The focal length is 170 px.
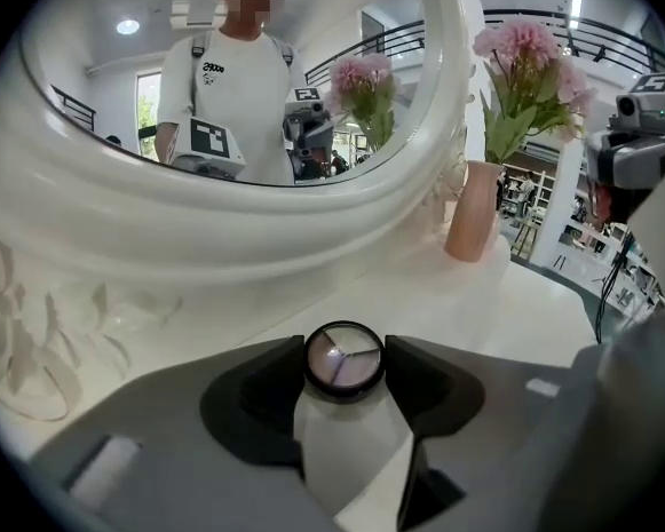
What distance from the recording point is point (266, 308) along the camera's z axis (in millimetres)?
111

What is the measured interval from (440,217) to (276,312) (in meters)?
0.256

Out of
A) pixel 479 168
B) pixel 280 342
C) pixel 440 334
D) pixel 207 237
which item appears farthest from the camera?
pixel 479 168

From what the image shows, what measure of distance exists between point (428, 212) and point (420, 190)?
0.268ft

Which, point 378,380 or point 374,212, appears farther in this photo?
point 374,212

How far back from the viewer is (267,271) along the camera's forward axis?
89mm

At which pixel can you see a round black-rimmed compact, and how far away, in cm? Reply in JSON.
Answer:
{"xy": [342, 359], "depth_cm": 8.7}

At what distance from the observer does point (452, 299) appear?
0.147 m

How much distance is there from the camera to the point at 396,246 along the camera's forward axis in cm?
20.0

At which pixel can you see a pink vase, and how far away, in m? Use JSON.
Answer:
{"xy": [477, 213], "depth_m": 0.173}

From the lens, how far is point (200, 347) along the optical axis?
87mm

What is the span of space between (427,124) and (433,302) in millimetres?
197

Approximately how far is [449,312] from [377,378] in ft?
0.324

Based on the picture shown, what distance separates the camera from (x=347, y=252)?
0.122m

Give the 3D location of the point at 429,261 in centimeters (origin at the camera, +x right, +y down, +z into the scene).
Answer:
(12.4, -0.5, 20.2)

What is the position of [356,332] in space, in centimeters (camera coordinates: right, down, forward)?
(1.4, 3.9, 9.6)

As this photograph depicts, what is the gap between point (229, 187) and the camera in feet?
0.218

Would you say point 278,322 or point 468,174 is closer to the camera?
point 278,322

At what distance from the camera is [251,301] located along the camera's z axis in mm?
100
